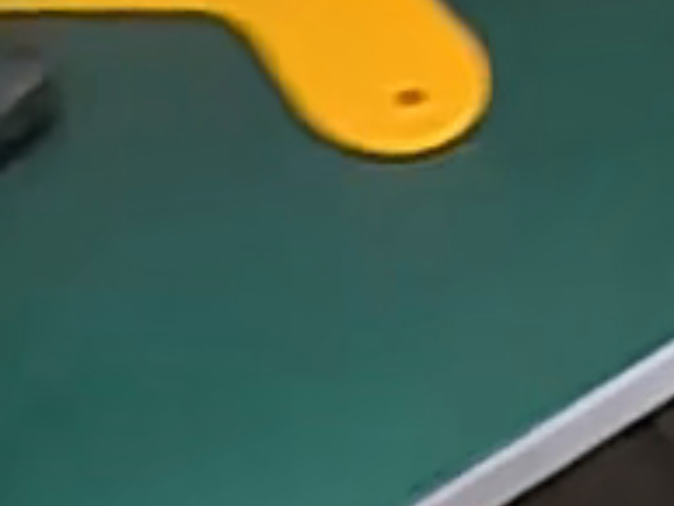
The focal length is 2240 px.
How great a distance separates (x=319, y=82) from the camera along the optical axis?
1.438 feet

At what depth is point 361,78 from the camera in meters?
0.44

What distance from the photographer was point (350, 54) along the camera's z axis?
0.44m

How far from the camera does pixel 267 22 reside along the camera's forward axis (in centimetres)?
44.6

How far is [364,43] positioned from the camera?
444 mm

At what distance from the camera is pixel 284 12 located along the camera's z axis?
1.466ft

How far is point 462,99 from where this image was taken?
0.44m
